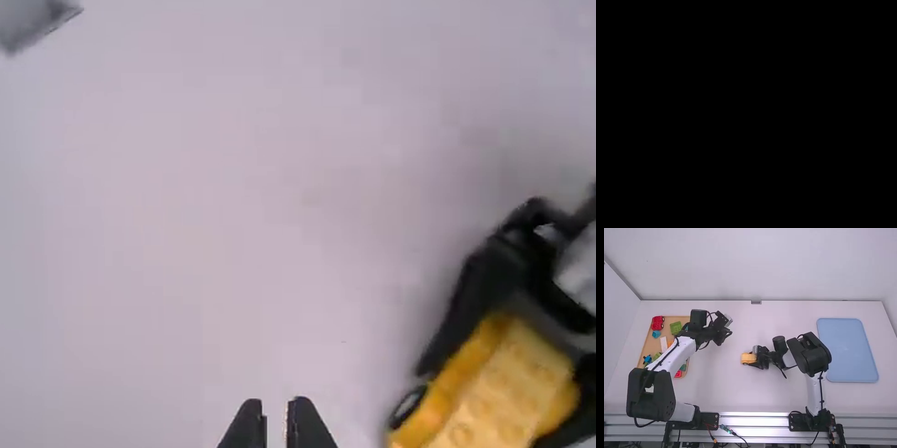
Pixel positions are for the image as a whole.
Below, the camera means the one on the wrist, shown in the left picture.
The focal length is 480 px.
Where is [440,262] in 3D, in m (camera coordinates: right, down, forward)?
(0.086, 0.024, 0.296)

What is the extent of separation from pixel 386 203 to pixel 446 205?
0.039 metres

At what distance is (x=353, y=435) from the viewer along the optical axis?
245 mm

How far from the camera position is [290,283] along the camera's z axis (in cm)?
27.9

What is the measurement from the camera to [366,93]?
0.353 metres

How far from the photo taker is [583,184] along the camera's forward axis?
0.336 metres

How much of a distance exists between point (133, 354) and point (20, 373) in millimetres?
59

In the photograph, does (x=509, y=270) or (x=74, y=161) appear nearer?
(x=509, y=270)

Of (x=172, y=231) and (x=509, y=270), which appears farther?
(x=172, y=231)

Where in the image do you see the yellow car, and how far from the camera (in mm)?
[485, 424], 216 mm

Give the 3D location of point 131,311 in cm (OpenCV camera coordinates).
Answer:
(-9.3, 4.8, 26.2)

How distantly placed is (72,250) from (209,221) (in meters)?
0.082

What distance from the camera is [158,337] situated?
0.843 feet

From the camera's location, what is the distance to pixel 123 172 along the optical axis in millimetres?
302

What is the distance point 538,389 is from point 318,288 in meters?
0.121

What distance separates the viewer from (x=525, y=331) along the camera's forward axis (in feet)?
0.786

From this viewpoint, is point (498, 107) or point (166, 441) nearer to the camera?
point (166, 441)

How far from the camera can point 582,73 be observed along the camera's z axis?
0.384m
